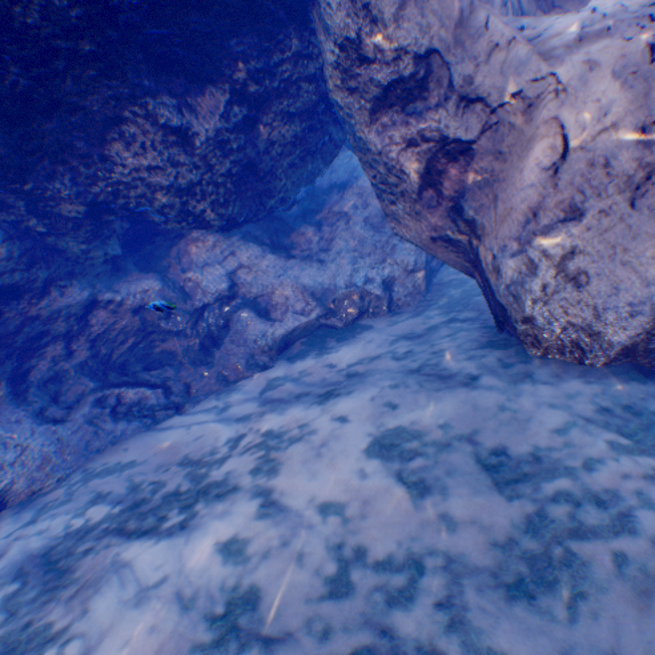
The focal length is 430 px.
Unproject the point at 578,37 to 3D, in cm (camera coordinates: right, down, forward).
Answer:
(218, -250, 367)

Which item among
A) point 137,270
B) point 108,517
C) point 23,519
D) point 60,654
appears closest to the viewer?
point 60,654

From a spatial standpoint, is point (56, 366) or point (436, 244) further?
point (56, 366)

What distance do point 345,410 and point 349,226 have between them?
13.3ft

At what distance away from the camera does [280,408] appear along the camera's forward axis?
4573 millimetres

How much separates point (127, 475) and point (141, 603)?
196cm

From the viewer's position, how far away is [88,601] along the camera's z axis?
9.19 ft

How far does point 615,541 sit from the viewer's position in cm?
242

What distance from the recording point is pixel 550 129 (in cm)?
370

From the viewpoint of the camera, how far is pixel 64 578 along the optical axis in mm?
3111

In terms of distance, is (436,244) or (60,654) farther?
(436,244)

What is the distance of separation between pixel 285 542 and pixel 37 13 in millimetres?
4136

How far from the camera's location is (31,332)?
5459mm

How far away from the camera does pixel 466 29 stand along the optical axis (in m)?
3.93

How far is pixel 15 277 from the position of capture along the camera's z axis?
16.5 feet

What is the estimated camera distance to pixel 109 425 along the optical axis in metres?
5.44

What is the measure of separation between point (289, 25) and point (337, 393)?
3.90m

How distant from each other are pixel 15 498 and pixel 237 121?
15.8 feet

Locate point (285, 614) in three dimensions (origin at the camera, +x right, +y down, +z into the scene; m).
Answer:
(-0.23, 1.58, 2.31)

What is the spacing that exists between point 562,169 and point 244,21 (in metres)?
3.40

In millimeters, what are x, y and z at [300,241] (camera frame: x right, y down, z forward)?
(-434, -1412, 7108)

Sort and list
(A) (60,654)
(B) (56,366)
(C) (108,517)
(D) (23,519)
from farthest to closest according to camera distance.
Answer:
(B) (56,366) → (D) (23,519) → (C) (108,517) → (A) (60,654)

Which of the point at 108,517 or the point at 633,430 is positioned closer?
the point at 633,430
